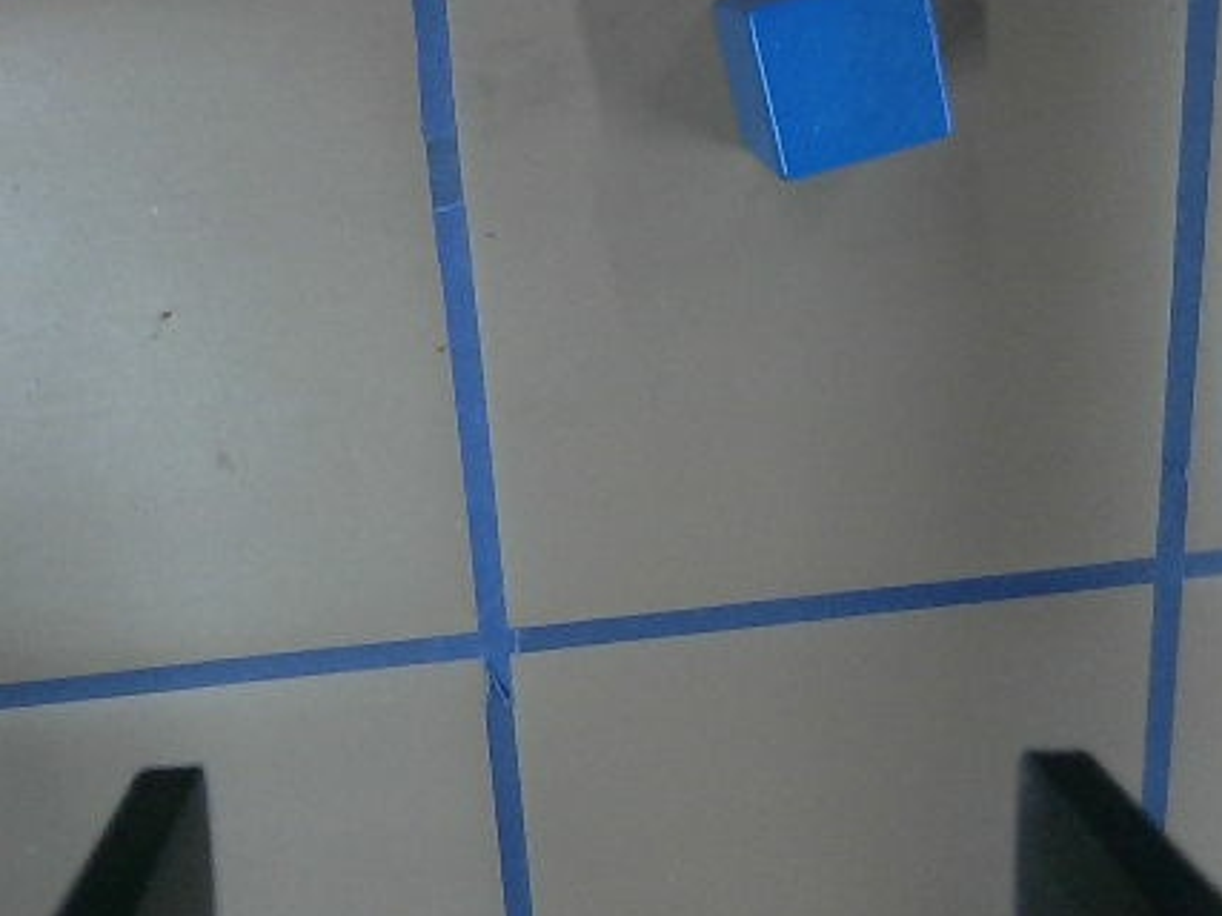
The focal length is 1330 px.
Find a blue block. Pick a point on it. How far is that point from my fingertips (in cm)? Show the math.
Where the fingertips would meet: at (604, 788), depth ≈ 16.0 cm
Blue block: at (834, 44), depth ≈ 35.7 cm
Ahead = object depth - fingertip depth = 35.7 - 16.0 = 19.7 cm
Right of the fingertips ≈ 7.6 cm
Down from the fingertips ≈ -12.9 cm
Straight-line distance = √(ahead² + right² + down²) = √(19.7² + 7.6² + (-12.9)²) = 24.7 cm
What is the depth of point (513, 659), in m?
0.465
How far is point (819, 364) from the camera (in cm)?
43.8
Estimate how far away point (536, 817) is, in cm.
48.4
